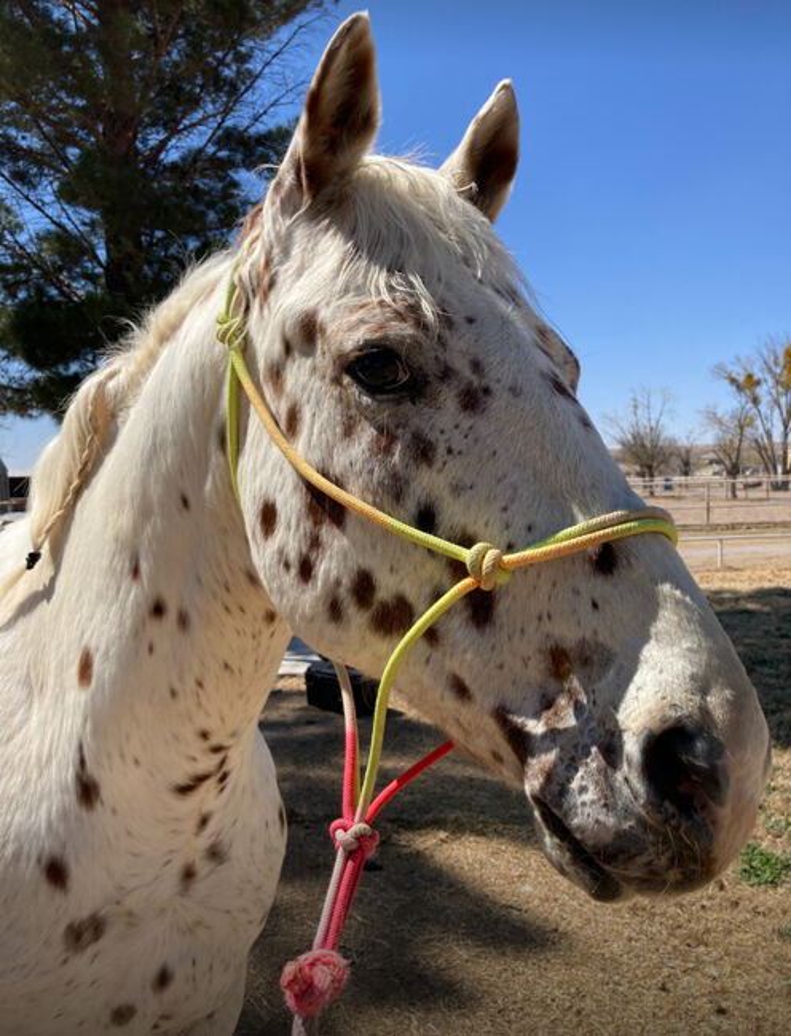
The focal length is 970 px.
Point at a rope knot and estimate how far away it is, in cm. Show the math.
Location: (313, 981)
Edges: (289, 1008), (338, 953)
Span in pixels = √((338 − 289)² + (1008 − 953)²) = 74 px
Real span ≈ 5.0 cm
Depth = focal length × real span ÷ span in pixels = 970 × 5.0 ÷ 74 = 65.5 cm
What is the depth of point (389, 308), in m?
0.596
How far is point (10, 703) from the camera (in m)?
0.751
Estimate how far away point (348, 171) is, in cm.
65.2
